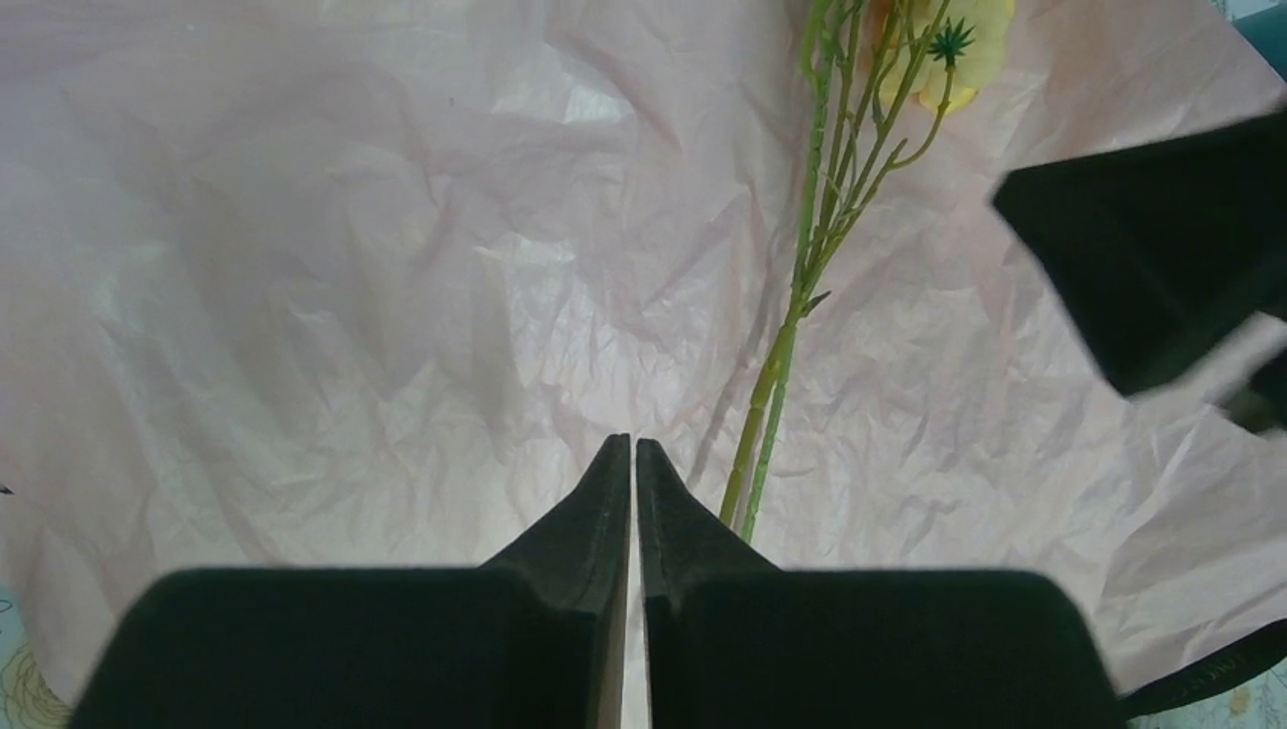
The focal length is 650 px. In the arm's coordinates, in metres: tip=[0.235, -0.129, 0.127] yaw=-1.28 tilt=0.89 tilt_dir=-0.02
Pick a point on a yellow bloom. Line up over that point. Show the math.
Yellow bloom: at (976, 76)
Going straight down, the gripper lands at: (543, 411)
Error right in the picture ≈ 0.193 m
Error up in the picture ≈ 0.147 m
Picture right, in the arm's axes = (cos(yaw), sin(yaw)) = (cos(-1.28), sin(-1.28)) = (0.287, -0.958)
Picture up, in the arm's axes = (-sin(yaw), cos(yaw)) = (0.958, 0.287)
Move = error right * picture right + error up * picture up = 0.193 * (0.287, -0.958) + 0.147 * (0.958, 0.287) = (0.196, -0.143) m
Target = tip + move = (0.235, -0.129) + (0.196, -0.143) = (0.431, -0.272) m
Distance to move = sqrt(0.196^2 + (-0.143)^2) = 0.243 m
Lined up to begin with (within 0.02 m)? 0.243 >= 0.02, so no
